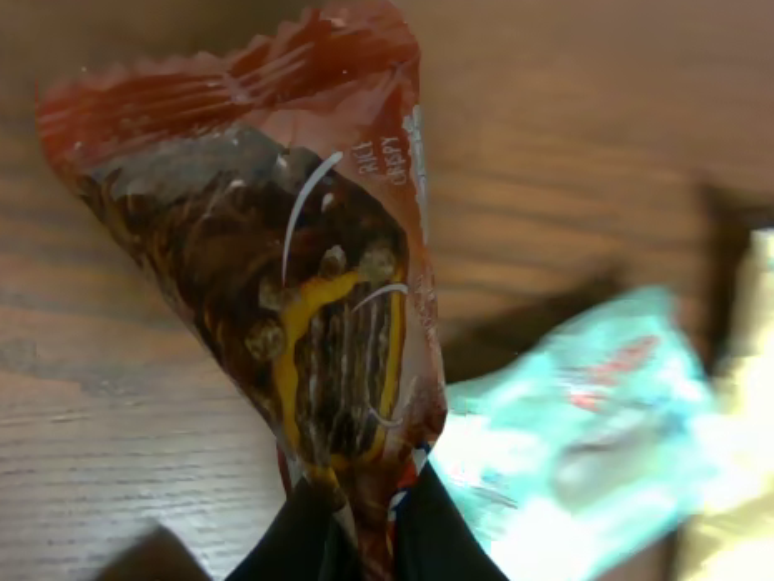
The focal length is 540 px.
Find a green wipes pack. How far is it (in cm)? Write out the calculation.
Location: (570, 456)
Endpoints: (535, 349), (642, 547)
Apparent size = sqrt((642 - 535)**2 + (547 - 349)**2) = 225 px
Actual size ~ 6.6 cm
Depth = focal length * actual size / apparent size = 540 * 6.6 / 225 = 15.8 cm
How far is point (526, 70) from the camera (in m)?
0.189
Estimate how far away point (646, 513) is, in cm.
16.3
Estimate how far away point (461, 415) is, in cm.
15.7
